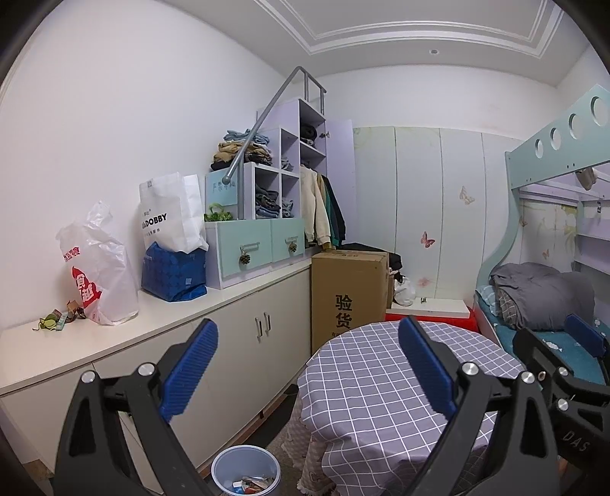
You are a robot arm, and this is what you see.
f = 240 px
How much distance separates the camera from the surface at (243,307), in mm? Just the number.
948
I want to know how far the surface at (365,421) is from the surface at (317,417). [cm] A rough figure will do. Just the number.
9
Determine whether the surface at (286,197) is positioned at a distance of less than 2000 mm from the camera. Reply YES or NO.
YES
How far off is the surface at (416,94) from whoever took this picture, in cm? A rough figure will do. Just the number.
156
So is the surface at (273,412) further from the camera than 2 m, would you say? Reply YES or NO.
NO
